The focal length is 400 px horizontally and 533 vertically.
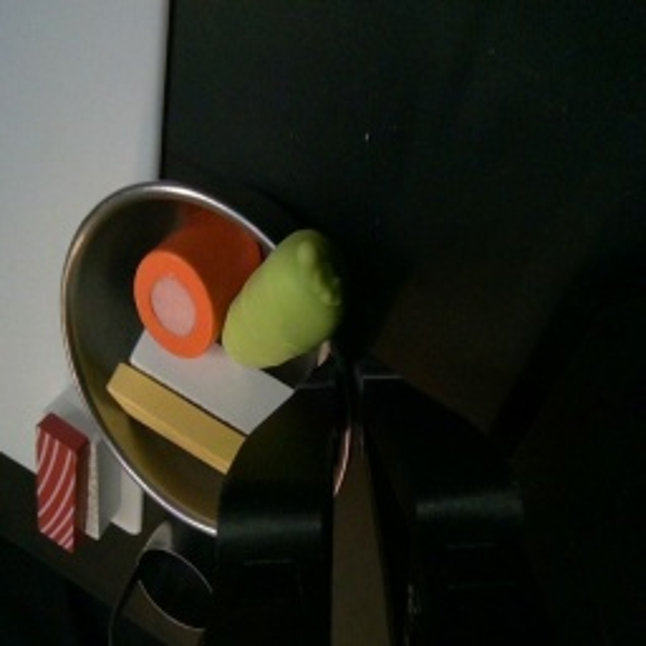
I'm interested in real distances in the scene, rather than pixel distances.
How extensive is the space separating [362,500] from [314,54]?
0.161m

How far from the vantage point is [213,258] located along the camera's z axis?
0.140 m

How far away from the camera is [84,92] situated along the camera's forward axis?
0.162 m

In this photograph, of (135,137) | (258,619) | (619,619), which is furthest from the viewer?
(135,137)

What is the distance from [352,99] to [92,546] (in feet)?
1.102

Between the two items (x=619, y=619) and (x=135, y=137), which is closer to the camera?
(x=619, y=619)

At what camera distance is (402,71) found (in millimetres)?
132

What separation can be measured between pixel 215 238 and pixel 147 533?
218mm

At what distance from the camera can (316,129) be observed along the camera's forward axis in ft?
0.483

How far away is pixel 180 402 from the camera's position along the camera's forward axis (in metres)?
0.166

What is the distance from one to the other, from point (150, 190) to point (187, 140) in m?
0.044

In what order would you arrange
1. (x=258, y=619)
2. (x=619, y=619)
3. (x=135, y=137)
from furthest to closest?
(x=135, y=137) > (x=619, y=619) > (x=258, y=619)

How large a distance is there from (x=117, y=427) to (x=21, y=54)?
12.5 cm

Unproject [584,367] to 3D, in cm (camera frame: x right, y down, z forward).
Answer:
(9.4, 1.1, 14.1)

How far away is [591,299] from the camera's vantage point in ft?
0.436

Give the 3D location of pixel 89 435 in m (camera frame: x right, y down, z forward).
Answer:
(-0.133, 0.047, 0.224)

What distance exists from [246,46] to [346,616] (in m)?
0.251

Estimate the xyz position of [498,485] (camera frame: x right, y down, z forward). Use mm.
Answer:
(32, 22, 71)

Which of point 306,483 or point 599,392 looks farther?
point 599,392

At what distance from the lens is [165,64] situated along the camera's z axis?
0.152 metres

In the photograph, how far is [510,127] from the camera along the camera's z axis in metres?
0.129

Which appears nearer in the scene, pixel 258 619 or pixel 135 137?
pixel 258 619

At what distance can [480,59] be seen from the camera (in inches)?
4.91
